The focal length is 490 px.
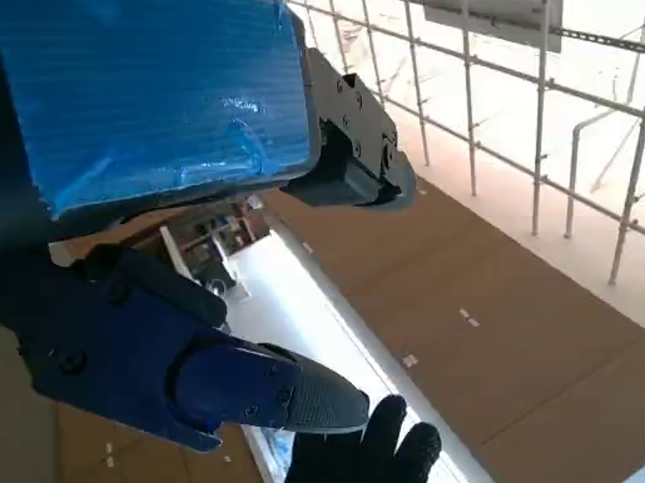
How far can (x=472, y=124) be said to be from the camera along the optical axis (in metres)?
3.202

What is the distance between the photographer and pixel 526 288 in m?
2.152

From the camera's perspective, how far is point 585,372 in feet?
5.880

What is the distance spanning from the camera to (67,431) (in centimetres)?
213.9

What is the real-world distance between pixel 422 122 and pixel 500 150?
0.694 meters

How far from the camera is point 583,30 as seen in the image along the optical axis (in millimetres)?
2421

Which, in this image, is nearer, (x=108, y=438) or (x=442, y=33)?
(x=108, y=438)

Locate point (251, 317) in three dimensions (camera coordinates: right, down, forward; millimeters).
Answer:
(-423, 451, 2899)

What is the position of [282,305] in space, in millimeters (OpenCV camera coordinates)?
(-238, 384, 2907)

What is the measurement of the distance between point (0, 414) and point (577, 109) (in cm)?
300.7

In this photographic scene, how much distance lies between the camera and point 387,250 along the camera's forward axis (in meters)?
2.570

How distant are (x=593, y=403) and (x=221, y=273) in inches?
88.64

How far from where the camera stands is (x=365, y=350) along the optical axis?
238.0 cm

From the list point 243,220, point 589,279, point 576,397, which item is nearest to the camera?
point 576,397

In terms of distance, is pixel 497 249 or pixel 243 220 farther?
pixel 243 220

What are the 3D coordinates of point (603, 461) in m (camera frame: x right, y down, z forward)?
(0.908, 0.712, 1.557)

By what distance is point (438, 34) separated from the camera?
322.8 cm

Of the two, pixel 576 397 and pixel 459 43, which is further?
pixel 459 43

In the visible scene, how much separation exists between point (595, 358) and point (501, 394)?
1.243ft

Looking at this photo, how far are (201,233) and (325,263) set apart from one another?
4.295 ft

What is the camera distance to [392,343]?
84.05 inches

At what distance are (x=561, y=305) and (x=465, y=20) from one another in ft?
5.999

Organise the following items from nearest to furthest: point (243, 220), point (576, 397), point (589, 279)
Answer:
point (576, 397), point (589, 279), point (243, 220)
